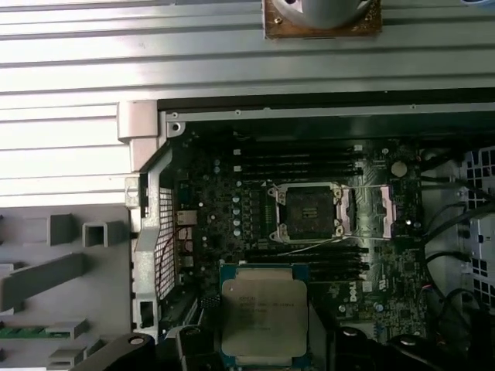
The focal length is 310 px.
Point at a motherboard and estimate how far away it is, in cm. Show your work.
Pixel: (330, 206)
Edge pixels: (178, 236), (420, 241)
Apparent size = √((420 − 178)² + (241 − 236)²) = 242 px
True size ≈ 29.9 cm
Distance from the camera = focal length × true size ÷ apparent size = 310 × 29.9 ÷ 242 = 38.3 cm
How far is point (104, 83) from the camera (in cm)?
41.8
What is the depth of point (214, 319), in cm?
13.0
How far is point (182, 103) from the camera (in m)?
0.24
